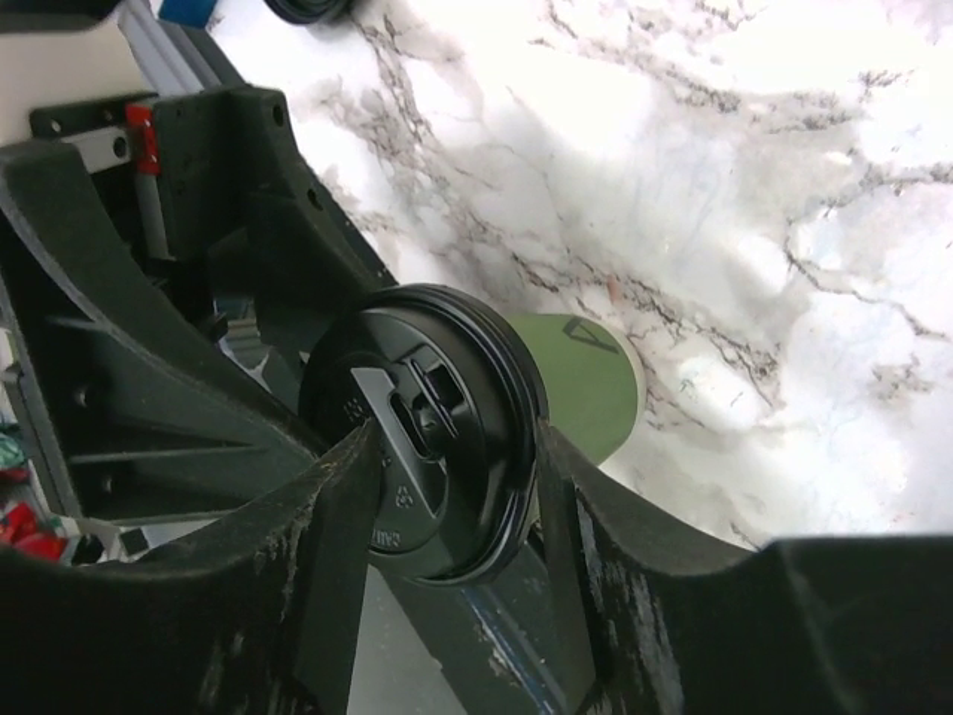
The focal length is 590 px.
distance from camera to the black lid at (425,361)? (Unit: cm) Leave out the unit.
15.0
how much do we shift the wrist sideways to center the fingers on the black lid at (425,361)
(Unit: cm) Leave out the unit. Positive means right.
-0.8
